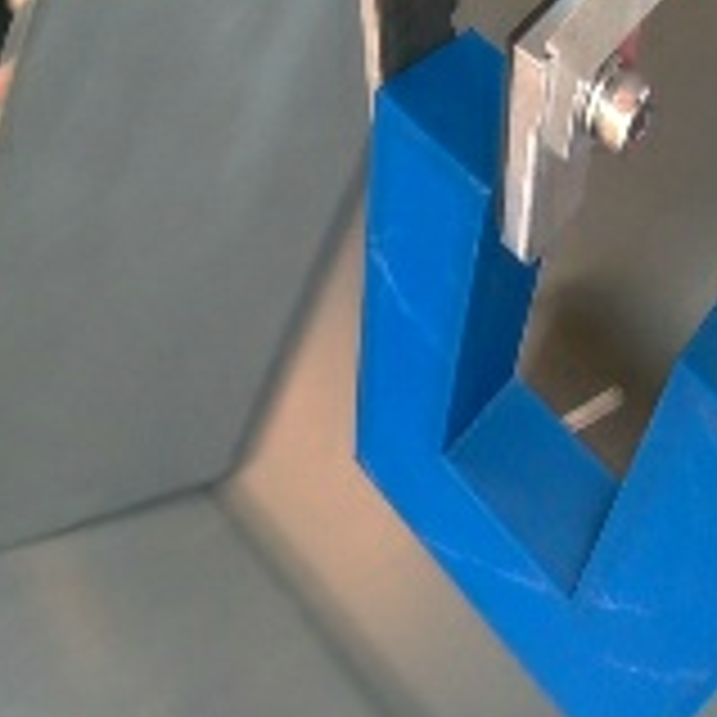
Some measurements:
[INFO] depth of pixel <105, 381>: 492 millimetres
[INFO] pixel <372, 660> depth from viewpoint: 484 millimetres
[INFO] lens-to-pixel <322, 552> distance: 501 millimetres
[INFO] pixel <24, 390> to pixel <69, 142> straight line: 129 millimetres
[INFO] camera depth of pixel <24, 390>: 483 millimetres
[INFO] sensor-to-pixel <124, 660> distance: 486 millimetres
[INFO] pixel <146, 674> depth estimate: 482 millimetres
